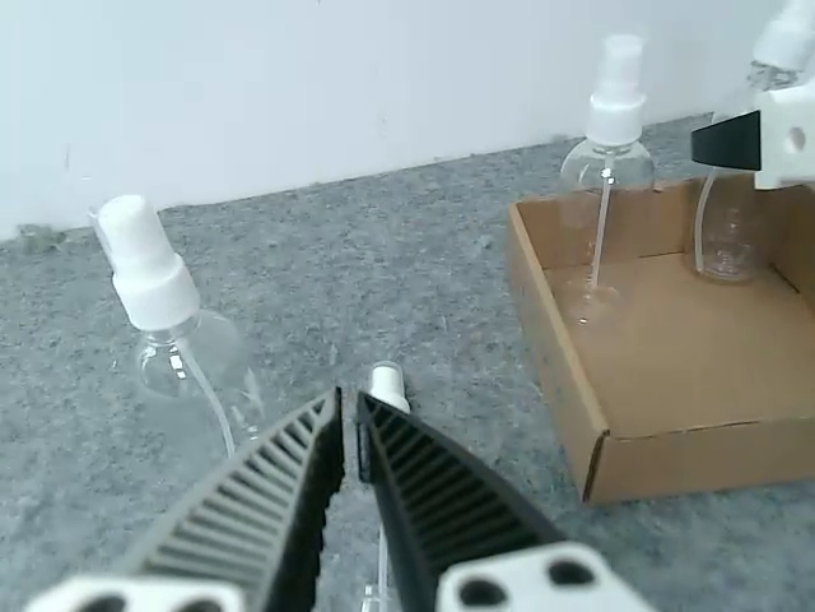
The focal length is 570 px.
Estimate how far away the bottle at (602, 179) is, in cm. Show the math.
Actual size ~ 5.5 cm
Opposite edges: (560, 176), (653, 183)
Size in pixels = sqrt((653 - 560)**2 + (183 - 176)**2) = 93 px
Depth = focal length * actual size / size in pixels = 570 * 5.5 / 93 = 33.7 cm
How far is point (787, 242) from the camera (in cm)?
40.1
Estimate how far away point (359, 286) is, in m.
0.469
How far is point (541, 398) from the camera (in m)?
0.364
